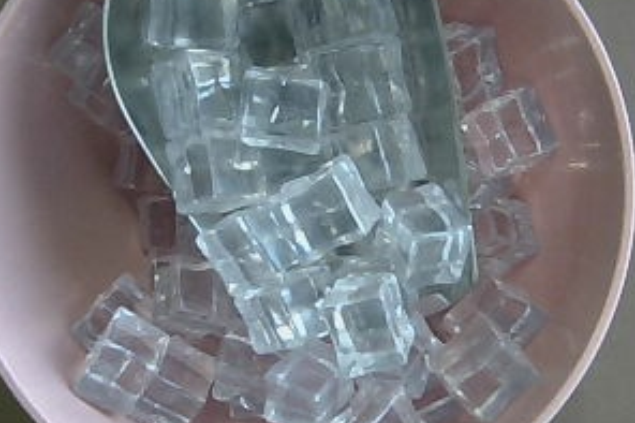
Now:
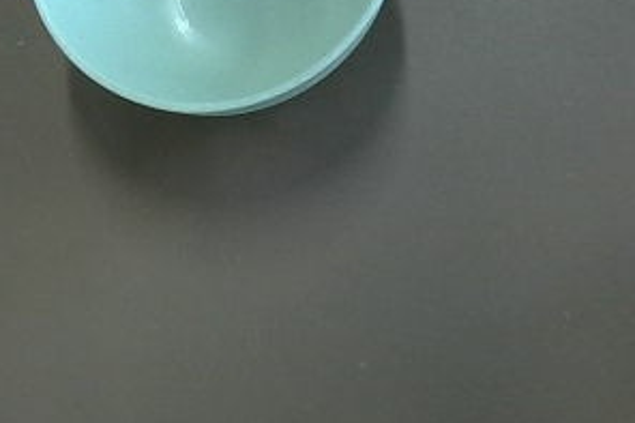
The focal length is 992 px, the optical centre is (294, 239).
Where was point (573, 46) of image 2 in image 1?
out of view
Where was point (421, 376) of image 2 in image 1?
out of view
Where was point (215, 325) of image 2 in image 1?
out of view
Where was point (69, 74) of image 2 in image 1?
out of view
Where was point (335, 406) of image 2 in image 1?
out of view
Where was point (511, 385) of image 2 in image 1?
out of view
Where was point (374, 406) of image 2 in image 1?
out of view
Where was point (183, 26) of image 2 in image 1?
out of view
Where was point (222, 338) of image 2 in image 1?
out of view
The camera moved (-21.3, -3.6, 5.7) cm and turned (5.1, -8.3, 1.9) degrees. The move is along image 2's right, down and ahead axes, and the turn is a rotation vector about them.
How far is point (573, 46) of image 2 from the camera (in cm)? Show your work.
Match in image 1: out of view, so can't triangulate
Depth by eye ≈ 36.9 cm
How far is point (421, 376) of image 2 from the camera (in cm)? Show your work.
Match in image 1: out of view, so can't triangulate
Depth by eye ≈ 36.4 cm
